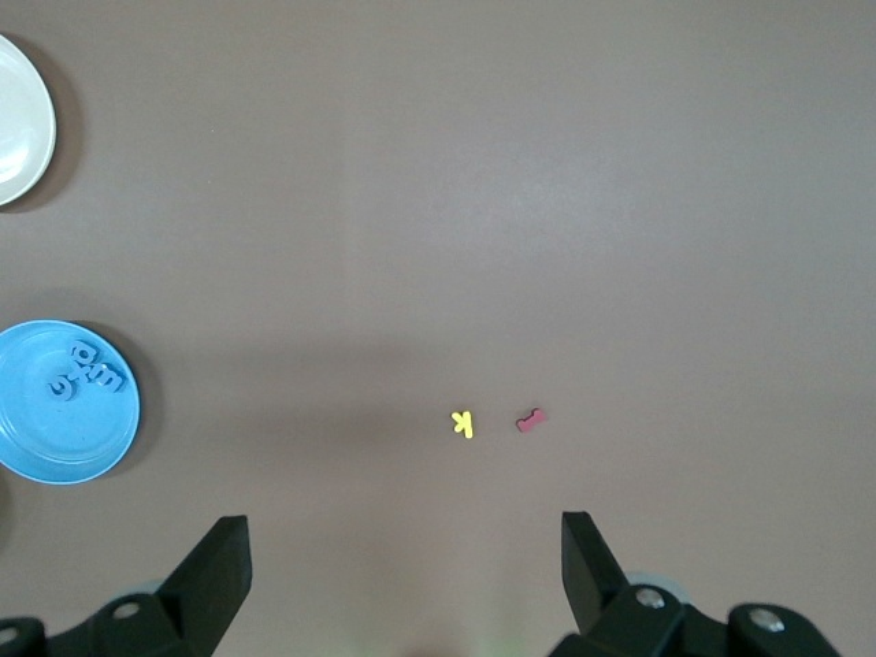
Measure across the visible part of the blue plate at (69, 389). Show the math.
Actual size ≈ 19.5 cm
Edge pixels: (69, 323), (69, 483)
Size in the image = 483 - 323 = 160 px
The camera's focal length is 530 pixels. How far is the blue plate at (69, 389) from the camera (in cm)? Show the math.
Distance from the camera = focal length * actual size / size in the image = 530 * 19.5 / 160 = 64.6 cm
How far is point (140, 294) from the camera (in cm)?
62.6
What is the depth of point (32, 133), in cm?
59.5
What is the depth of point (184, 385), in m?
0.640
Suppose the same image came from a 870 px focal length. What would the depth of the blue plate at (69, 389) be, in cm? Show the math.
Distance from the camera = focal length * actual size / size in the image = 870 * 19.5 / 160 = 106.0 cm
